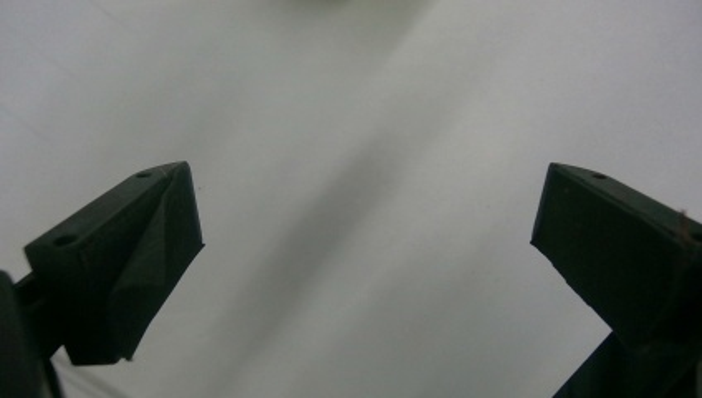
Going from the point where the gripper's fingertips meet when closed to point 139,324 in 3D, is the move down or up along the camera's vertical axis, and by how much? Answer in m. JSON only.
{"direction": "down", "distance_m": 0.029}

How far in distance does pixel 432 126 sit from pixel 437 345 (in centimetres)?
11.2

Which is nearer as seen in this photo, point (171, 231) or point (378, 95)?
point (171, 231)

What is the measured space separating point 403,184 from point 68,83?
15.6cm

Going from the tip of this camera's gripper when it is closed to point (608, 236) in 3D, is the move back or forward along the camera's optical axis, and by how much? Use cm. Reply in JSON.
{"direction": "back", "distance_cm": 3.4}

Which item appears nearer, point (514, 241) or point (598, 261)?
point (598, 261)

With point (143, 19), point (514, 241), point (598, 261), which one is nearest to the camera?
point (598, 261)

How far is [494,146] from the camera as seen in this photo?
175 mm

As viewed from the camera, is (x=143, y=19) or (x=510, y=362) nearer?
(x=143, y=19)

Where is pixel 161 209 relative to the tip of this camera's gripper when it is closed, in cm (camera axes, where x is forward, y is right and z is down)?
(-3.1, -4.5, 0.7)

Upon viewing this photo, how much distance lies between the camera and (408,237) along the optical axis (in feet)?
0.58

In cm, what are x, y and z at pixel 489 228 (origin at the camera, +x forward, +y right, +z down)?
(18.0, 6.9, 1.4)

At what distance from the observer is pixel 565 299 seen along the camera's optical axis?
189mm

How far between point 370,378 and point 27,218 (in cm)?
18.0

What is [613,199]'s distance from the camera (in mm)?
72

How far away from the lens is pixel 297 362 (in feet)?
0.59

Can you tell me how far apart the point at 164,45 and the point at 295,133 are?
0.223ft

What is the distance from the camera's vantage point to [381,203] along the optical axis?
174mm

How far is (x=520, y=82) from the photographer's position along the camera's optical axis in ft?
0.56

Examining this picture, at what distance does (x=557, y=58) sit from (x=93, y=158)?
221 mm

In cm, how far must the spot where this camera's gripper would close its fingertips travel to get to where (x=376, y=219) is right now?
7.0

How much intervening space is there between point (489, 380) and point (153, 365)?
17.3 centimetres

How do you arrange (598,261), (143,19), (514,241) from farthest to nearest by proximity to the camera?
(514,241), (143,19), (598,261)

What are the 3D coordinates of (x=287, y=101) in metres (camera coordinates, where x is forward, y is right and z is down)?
(0.164, -0.029, -0.045)

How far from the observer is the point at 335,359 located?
0.18 meters

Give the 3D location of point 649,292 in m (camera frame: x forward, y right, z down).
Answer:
(0.065, 0.054, 0.017)

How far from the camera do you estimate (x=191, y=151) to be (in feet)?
0.54
